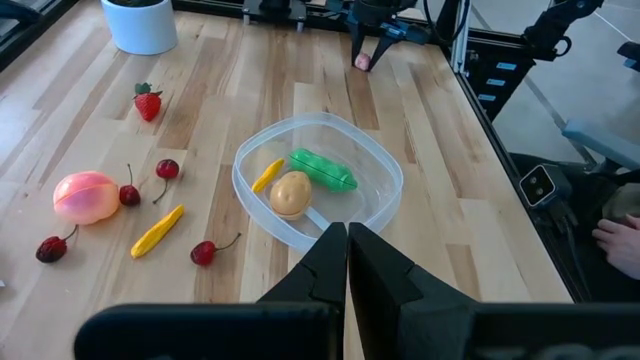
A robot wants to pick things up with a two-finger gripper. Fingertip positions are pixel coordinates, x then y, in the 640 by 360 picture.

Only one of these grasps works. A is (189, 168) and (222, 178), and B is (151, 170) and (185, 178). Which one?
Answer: B

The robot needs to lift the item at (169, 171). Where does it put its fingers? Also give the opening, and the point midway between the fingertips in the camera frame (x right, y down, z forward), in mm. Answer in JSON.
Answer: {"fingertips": [[158, 190], [175, 157]], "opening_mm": 51, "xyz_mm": [-182, -12, 379]}

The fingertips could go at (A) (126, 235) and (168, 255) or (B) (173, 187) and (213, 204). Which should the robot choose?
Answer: A

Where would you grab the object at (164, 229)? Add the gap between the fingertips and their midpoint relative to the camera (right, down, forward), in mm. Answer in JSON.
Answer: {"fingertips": [[148, 224], [173, 240]], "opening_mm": 34, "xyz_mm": [-167, 51, 334]}

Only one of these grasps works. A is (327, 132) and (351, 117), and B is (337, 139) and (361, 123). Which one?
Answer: B

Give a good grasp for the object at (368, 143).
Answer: [[363, 160], [379, 141]]

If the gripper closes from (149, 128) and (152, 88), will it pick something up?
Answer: Yes

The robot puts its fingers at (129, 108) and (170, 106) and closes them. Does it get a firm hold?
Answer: Yes

